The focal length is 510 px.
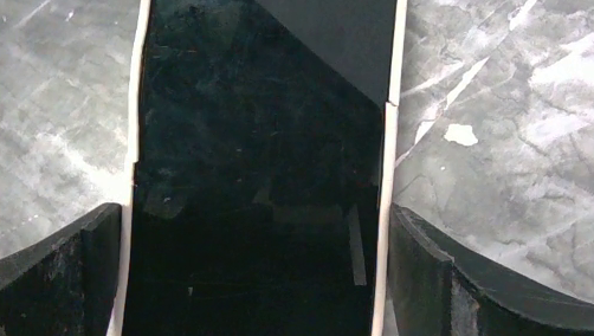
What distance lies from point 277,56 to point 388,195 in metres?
0.05

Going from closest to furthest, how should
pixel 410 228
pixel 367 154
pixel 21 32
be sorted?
pixel 410 228 < pixel 367 154 < pixel 21 32

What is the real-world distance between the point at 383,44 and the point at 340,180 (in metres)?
0.04

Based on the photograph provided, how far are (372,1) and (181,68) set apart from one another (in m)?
0.06

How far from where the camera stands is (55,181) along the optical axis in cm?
18.3

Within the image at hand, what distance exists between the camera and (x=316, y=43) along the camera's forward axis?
0.467 ft

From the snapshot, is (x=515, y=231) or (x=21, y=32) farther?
(x=21, y=32)

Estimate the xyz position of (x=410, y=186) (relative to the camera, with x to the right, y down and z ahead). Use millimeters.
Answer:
(33, 5, 155)

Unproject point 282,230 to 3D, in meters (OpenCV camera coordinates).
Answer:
(-0.004, 0.017, 0.143)

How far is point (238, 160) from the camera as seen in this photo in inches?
5.63

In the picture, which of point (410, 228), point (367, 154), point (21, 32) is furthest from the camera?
point (21, 32)

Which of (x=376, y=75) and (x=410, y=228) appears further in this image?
(x=376, y=75)

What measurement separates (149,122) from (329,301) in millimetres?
71

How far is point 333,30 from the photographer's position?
0.14 metres

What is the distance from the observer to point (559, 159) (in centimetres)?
14.6

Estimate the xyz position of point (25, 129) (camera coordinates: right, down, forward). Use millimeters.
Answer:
(-101, -14, 186)

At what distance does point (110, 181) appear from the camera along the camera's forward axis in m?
0.18

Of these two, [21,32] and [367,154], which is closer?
[367,154]

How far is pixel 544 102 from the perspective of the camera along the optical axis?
0.15 metres

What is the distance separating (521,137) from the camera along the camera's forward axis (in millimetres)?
148

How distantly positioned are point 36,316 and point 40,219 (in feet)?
0.35

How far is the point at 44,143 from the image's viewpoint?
0.18 metres

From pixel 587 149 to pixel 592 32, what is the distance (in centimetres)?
3.3
